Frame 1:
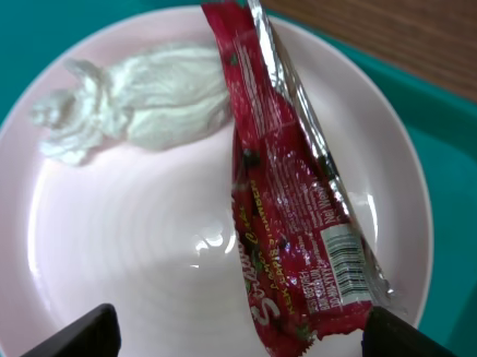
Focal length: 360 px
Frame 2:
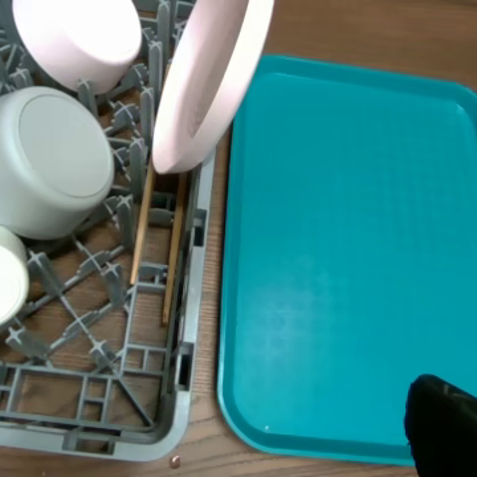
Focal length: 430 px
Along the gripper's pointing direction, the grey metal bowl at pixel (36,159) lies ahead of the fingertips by 21 centimetres.
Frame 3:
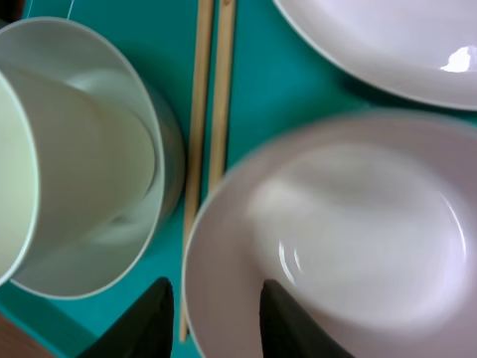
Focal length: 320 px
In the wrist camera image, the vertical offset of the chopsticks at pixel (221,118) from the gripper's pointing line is 3 centimetres up.
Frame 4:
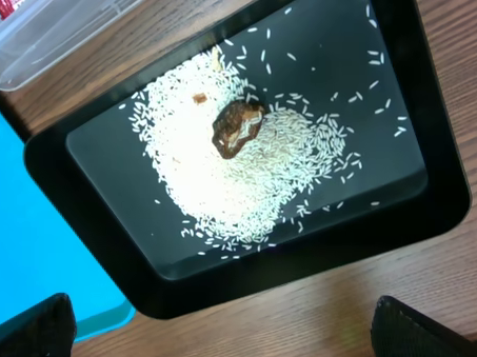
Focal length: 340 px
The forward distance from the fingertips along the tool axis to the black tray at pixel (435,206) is 15 centimetres.
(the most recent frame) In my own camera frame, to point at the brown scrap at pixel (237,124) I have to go up.
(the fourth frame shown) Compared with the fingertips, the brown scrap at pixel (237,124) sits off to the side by 1 centimetre to the right.
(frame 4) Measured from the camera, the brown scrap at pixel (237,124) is 23 centimetres away.
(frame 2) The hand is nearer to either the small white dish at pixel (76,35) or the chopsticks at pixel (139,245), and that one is the chopsticks.
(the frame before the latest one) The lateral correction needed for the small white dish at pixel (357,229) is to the right.
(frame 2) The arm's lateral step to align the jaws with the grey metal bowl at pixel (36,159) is 11 centimetres to the left.
